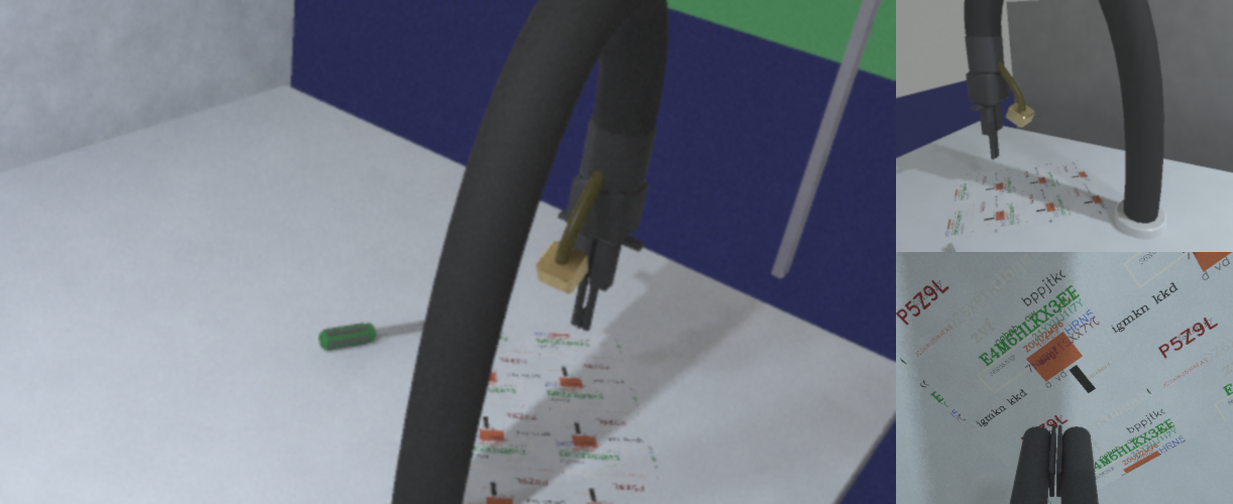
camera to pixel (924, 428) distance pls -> 20.2 cm
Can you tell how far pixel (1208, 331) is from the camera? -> 17.5 cm
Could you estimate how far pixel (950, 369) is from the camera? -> 18.5 cm
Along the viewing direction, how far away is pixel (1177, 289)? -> 16.6 cm
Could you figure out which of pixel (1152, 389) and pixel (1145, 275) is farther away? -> pixel (1152, 389)
